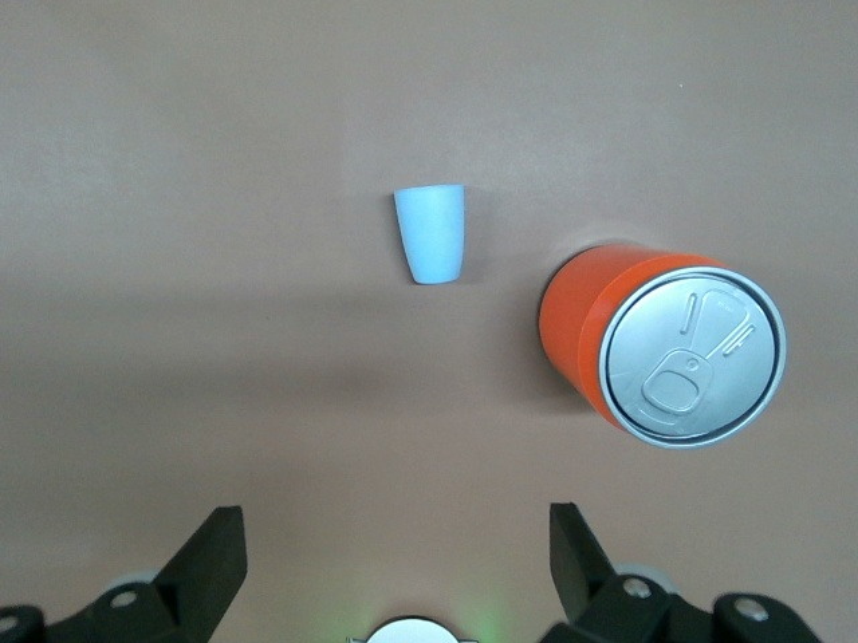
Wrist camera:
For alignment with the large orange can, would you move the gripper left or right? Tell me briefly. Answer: Easy: right.
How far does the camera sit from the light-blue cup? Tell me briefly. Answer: 557 mm.
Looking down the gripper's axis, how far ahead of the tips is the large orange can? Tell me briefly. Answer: About 289 mm.
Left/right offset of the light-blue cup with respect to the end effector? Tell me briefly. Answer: 13 mm to the right, more or less.
